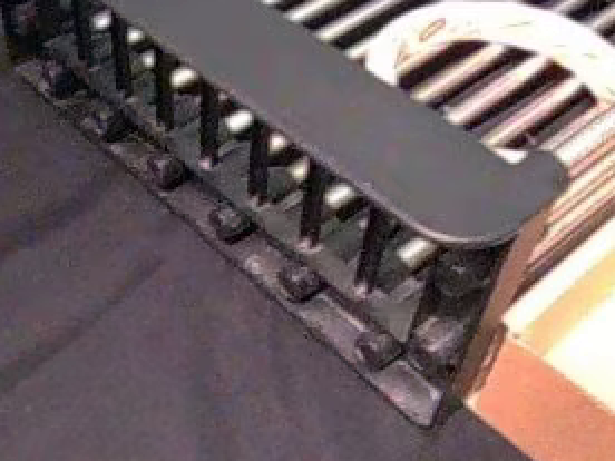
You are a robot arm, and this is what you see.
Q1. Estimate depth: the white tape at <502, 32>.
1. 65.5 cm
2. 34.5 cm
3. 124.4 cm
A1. 2.

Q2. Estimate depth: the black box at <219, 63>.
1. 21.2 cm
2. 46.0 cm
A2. 1.

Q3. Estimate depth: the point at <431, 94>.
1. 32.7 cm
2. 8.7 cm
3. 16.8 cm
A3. 1.

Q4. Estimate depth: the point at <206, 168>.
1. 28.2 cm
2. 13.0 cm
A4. 1.

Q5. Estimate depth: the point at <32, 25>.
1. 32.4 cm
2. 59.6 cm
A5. 1.

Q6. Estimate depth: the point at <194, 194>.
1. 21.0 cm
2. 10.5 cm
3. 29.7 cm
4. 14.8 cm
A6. 3.

